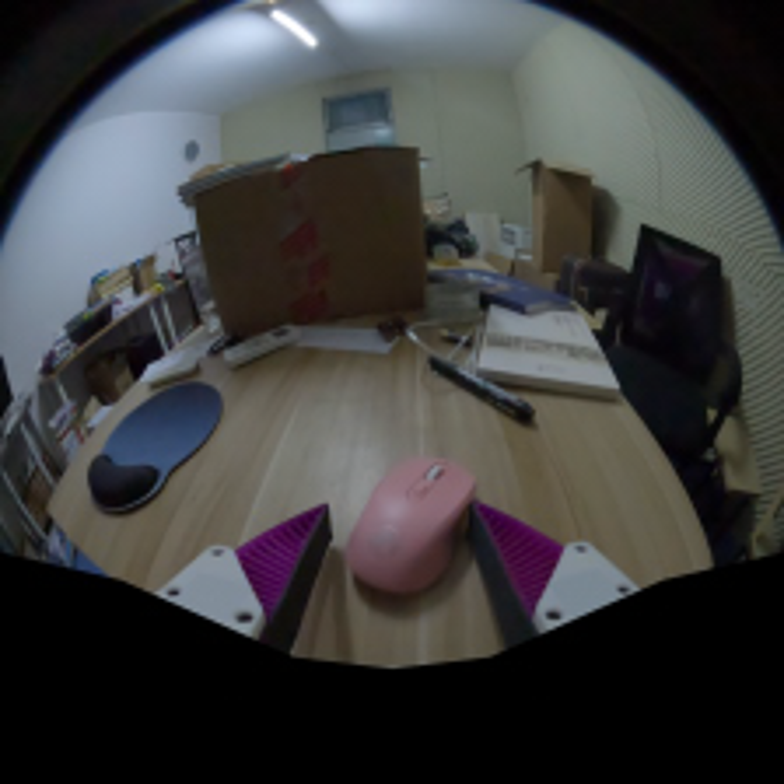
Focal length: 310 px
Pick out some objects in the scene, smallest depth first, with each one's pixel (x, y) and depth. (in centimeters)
pink computer mouse: [404, 537], 14.9 cm
black pen: [495, 397], 29.4 cm
white book: [554, 351], 35.0 cm
white remote control: [271, 341], 46.3 cm
brown cardboard box: [327, 236], 46.6 cm
white paper sheet: [327, 337], 48.9 cm
white paper sheet: [162, 365], 50.2 cm
blue book: [495, 288], 54.8 cm
brown cardboard box: [561, 194], 142.2 cm
brown cardboard box: [148, 278], 180.4 cm
brown cardboard box: [519, 267], 221.8 cm
brown cardboard box: [495, 260], 247.5 cm

